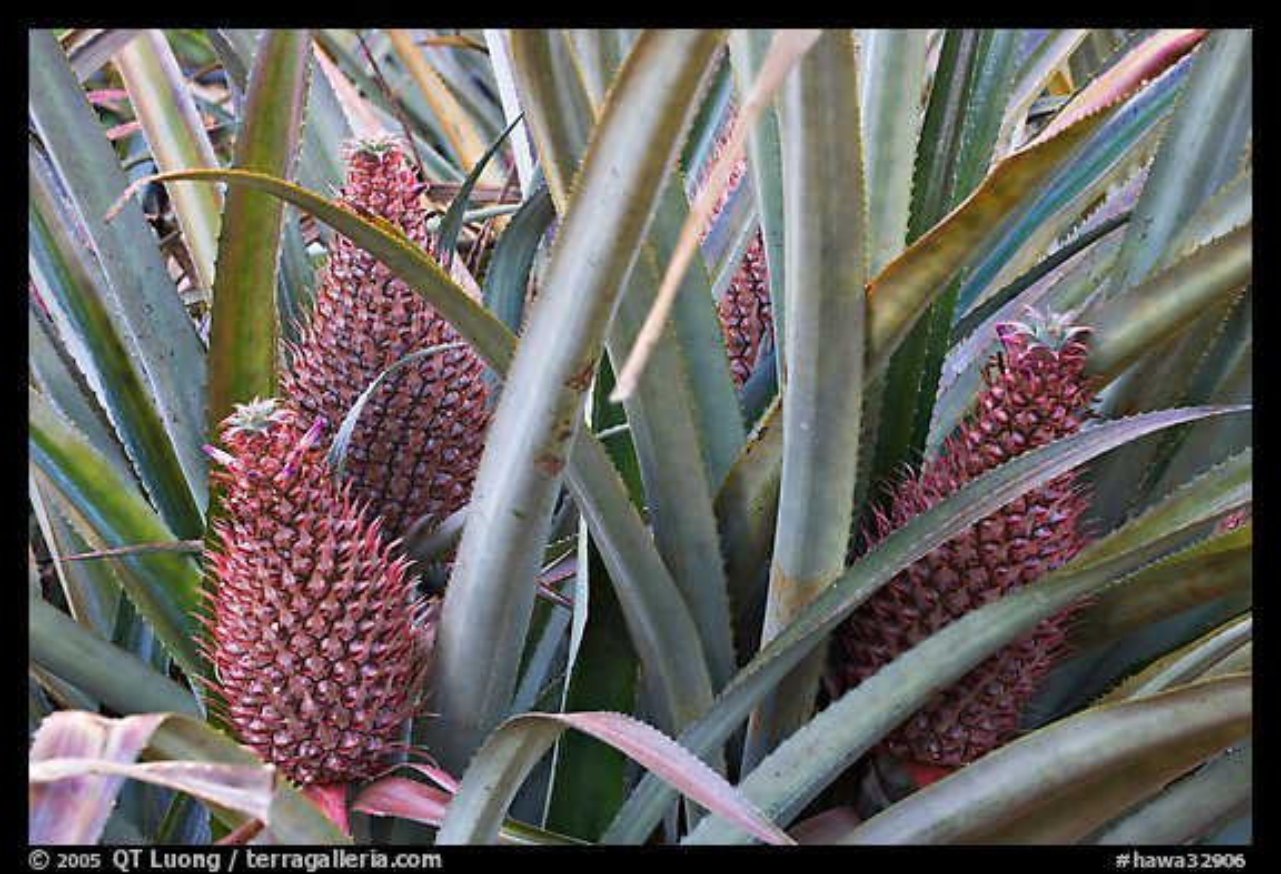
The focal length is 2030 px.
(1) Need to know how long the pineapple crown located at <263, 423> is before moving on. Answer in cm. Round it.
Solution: 5 cm
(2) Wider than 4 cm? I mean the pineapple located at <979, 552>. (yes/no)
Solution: yes
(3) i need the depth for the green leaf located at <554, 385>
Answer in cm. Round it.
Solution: 80 cm
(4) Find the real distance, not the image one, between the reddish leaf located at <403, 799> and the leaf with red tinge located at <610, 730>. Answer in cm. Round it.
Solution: 11 cm
